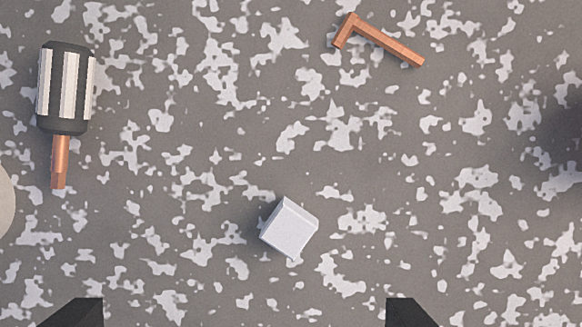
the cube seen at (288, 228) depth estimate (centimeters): 23
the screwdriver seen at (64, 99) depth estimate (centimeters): 22
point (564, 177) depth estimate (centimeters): 25
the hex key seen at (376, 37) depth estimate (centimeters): 23
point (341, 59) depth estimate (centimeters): 24
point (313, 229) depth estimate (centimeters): 23
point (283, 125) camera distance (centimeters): 25
